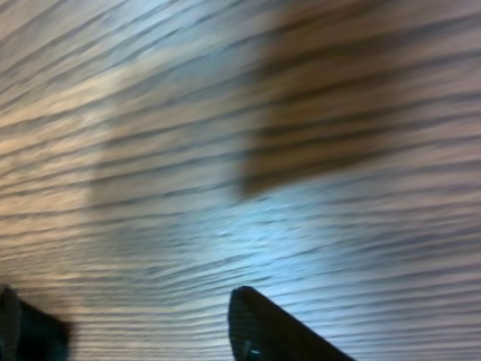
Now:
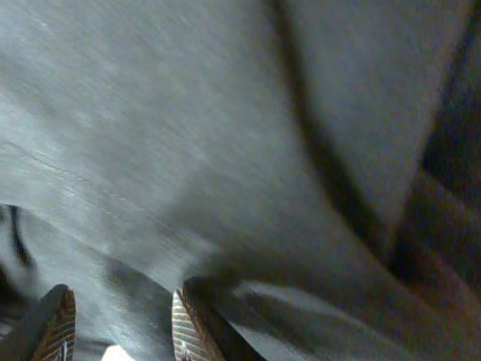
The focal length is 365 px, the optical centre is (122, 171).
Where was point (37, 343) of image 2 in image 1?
on the gripper
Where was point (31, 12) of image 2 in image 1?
out of view
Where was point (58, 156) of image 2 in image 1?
out of view
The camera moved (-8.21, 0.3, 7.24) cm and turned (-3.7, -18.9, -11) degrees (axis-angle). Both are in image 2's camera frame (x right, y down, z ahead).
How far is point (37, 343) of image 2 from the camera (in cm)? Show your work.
Match in image 1: it moves with the camera, so can't triangulate
Estimated depth ≈ 6.5 cm
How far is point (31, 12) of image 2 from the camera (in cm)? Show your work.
Match in image 1: out of view, so can't triangulate
Estimated depth ≈ 12.7 cm
